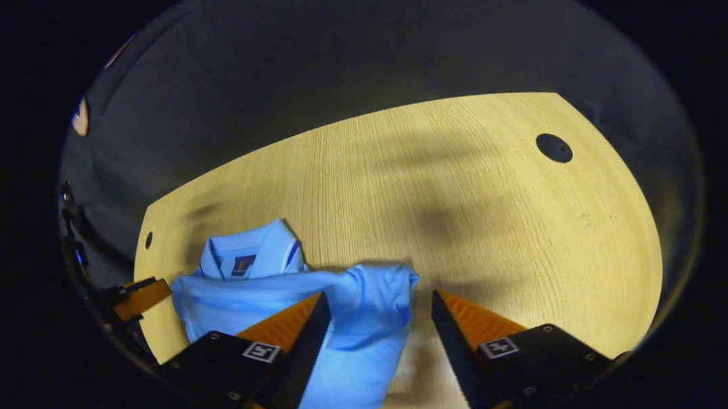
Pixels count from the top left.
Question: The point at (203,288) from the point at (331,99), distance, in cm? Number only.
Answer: 32.8

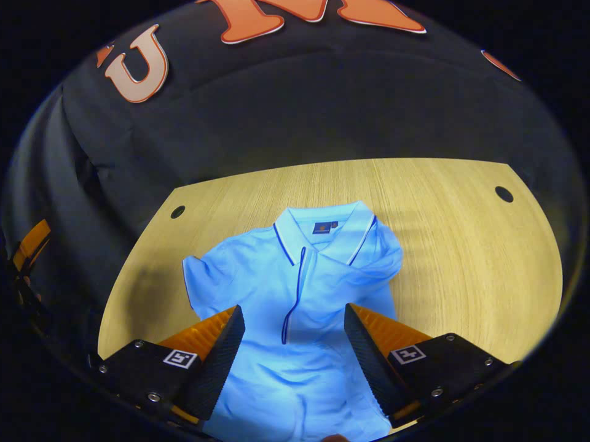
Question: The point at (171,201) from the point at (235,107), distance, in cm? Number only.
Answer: 42.3

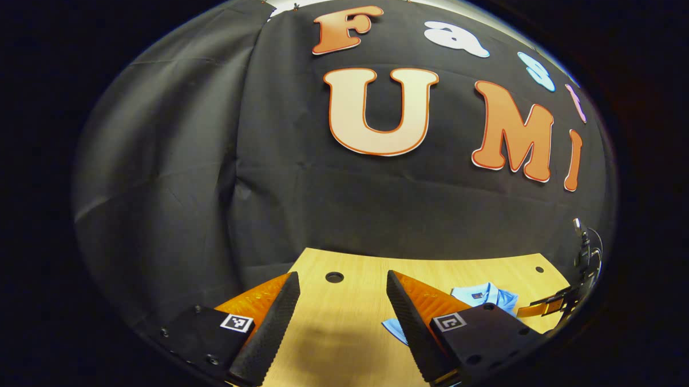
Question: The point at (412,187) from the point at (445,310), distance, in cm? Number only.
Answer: 46.6

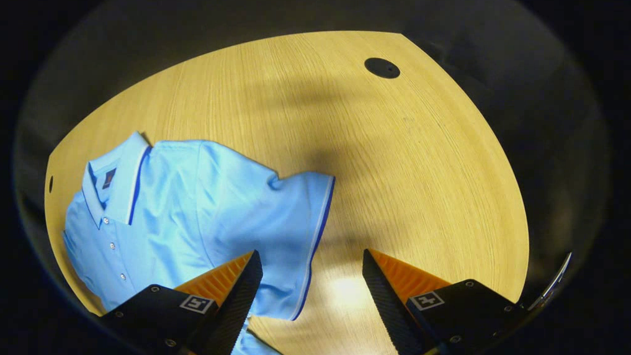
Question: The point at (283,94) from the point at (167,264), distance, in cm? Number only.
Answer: 25.3

